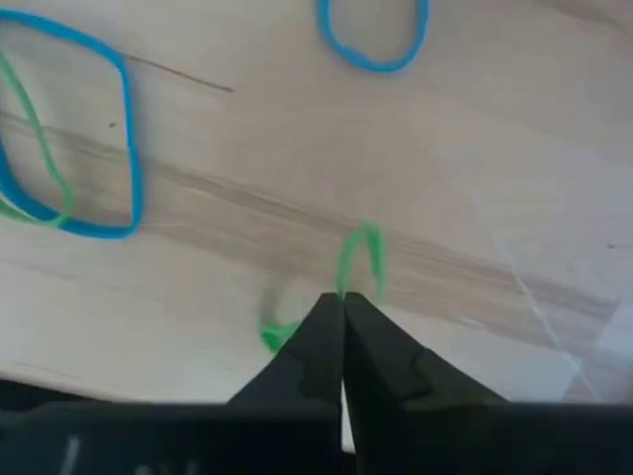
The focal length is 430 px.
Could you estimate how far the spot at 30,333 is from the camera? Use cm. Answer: It's 14.2 centimetres away.
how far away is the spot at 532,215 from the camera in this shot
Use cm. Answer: Estimated at 14.5 centimetres.
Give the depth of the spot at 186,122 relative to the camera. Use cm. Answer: The camera is 12.4 centimetres from the spot at 186,122.
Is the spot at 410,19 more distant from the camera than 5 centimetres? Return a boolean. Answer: True
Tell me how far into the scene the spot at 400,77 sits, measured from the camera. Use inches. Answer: Roughly 4.9 inches from the viewpoint.
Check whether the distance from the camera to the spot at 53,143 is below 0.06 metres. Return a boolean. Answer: False
